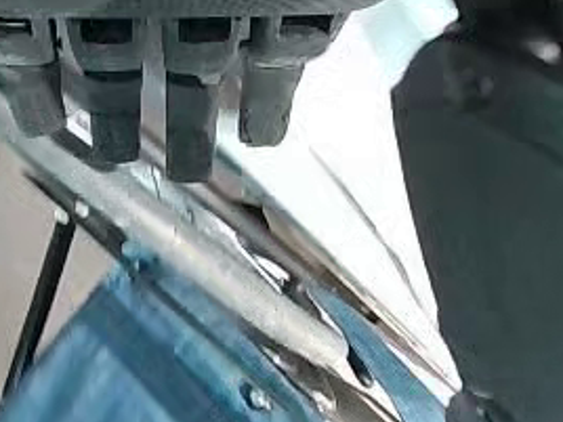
I'd like the distance from the camera to point (517, 366). Answer: Around 9.0 cm.
How far away does point (469, 194) sit from the point where this was shot? Answer: Around 8.3 cm.
What's the distance to point (555, 53) from the camera position? Answer: Around 7.5 cm.
What's the spatial distance between point (526, 410) and point (70, 355)? Answer: Around 41.4 cm.
how far away is point (526, 410) from the camera in this shot Answer: Around 9.1 cm.
Determine whether point (536, 139) is positioned at a distance of less than 10 cm from the camera. Answer: Yep.
Next: point (70, 355) or point (465, 280), which is closer to the camera? Answer: Point (465, 280).
I need the actual distance from point (469, 194) to point (517, 366), not the on-screen one. Answer: Around 2.5 cm.
